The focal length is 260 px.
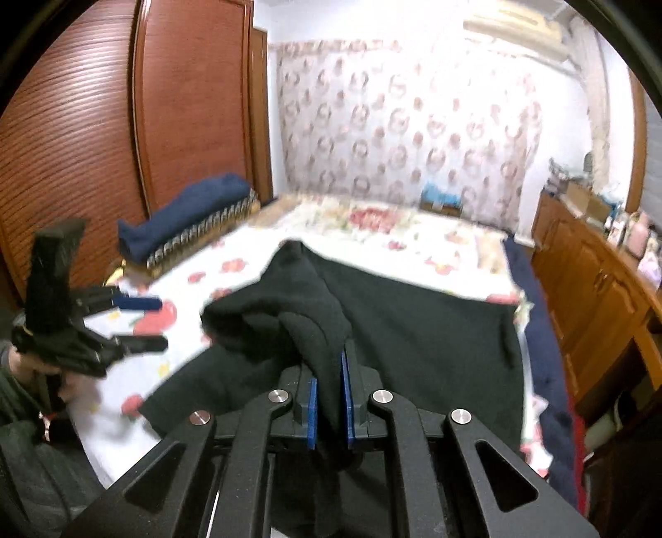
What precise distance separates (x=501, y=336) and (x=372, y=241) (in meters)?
0.842

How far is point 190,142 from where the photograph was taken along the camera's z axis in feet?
3.043

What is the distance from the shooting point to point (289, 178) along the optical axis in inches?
91.80

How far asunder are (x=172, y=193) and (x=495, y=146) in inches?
83.07

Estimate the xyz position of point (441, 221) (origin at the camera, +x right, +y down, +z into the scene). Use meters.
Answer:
(0.616, -0.337, 1.292)

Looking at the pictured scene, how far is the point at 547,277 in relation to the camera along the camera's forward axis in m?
1.288

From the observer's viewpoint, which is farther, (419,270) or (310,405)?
(419,270)

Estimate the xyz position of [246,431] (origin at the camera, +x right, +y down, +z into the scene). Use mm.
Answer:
(-24, 42, 61)

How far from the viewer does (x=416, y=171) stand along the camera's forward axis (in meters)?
1.855

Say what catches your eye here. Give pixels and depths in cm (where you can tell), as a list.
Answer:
- wooden wardrobe [103, 124]
- black garment [414, 331]: 24.2 cm

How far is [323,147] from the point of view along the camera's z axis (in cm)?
203.8

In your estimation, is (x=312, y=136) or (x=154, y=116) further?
(x=312, y=136)

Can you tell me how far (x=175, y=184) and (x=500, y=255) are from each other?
1512 mm

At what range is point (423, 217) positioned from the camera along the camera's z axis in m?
1.316

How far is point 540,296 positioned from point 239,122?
167.2 cm

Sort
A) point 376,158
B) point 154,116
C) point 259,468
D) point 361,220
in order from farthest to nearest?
point 376,158, point 361,220, point 154,116, point 259,468

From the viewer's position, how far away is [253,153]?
133.8 centimetres

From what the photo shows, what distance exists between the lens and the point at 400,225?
3.968 ft
